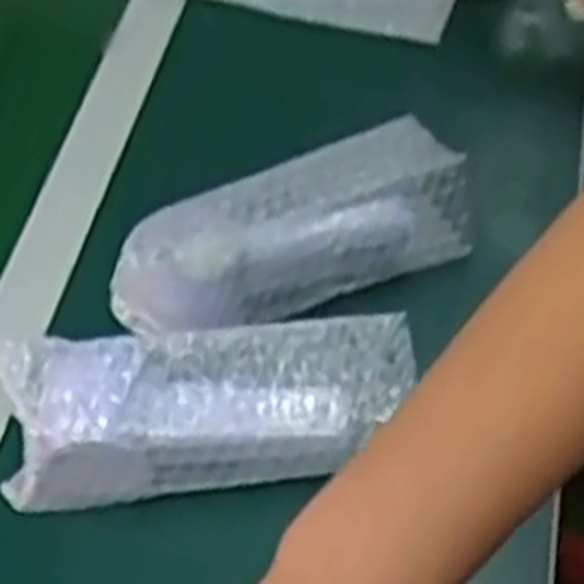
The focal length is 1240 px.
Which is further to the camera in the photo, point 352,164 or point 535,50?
point 535,50

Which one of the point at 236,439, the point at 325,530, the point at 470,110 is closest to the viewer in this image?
the point at 325,530

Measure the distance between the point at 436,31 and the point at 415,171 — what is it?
0.905 ft

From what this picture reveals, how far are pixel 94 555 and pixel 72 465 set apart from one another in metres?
0.048

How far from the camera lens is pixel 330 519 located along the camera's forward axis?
0.366 metres

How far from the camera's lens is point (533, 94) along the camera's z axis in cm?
91.5

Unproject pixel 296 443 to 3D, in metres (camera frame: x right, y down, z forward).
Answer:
(0.002, 0.074, 0.607)

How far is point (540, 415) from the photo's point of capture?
0.375 meters

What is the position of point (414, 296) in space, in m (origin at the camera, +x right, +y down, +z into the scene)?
(0.072, 0.003, 0.733)

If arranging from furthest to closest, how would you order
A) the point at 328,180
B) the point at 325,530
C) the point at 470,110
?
1. the point at 470,110
2. the point at 328,180
3. the point at 325,530

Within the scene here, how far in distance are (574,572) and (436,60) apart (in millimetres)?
579

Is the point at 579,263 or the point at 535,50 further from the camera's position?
the point at 535,50

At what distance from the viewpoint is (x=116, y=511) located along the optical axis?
0.627 metres

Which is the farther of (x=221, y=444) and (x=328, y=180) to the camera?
(x=328, y=180)

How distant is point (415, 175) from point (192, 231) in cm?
13.0

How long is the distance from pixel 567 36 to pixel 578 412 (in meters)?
0.576

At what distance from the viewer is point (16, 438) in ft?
2.067

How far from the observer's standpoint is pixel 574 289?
14.44 inches

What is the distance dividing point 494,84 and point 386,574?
0.605 m

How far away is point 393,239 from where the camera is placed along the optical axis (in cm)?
71.0

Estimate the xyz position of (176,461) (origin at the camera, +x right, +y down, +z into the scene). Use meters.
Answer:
(-0.057, 0.084, 0.611)

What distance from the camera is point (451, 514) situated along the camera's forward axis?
37.1 centimetres

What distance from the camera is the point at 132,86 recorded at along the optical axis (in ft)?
2.881
